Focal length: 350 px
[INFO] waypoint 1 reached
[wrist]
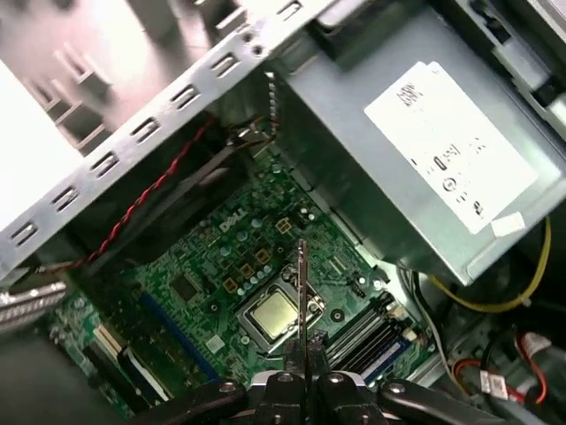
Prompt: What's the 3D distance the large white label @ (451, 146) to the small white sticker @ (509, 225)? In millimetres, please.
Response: 46 mm

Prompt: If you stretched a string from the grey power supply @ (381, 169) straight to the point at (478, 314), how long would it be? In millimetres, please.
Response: 228 mm

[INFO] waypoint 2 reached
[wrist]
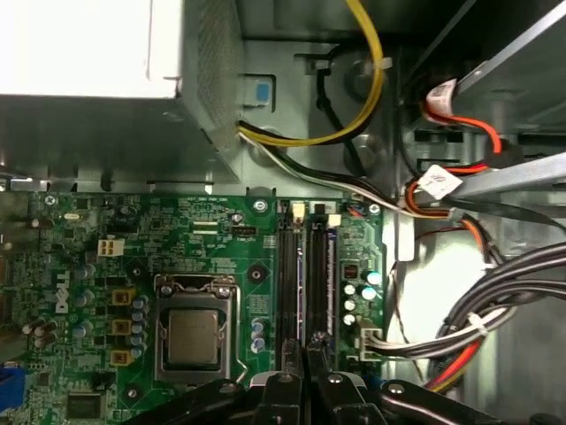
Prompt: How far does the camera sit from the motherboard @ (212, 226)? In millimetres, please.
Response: 222 mm

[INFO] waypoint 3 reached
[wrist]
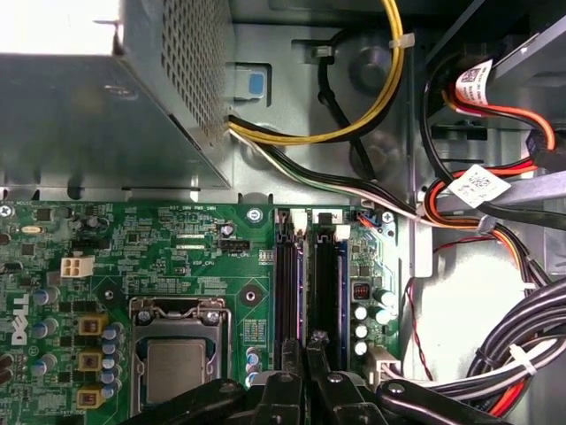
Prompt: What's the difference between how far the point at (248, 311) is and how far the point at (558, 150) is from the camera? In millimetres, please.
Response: 68 mm

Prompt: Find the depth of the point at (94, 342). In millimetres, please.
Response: 183 mm

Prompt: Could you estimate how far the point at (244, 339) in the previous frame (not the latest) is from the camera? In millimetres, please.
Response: 219 mm

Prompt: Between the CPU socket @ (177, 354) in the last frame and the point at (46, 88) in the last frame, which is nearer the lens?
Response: the point at (46, 88) in the last frame

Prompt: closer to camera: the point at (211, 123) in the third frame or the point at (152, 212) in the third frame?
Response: the point at (211, 123) in the third frame

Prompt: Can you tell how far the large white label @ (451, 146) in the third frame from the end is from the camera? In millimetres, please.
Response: 165 mm

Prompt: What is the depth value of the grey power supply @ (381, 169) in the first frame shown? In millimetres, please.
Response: 164 mm

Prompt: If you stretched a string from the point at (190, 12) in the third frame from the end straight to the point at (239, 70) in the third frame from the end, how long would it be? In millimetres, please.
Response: 216 mm

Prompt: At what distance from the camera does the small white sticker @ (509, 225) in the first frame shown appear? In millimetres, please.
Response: 164 mm

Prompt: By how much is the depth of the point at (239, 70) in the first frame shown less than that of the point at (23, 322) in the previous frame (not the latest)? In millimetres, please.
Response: 65 mm

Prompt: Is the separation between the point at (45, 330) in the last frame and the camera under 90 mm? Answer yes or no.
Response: no

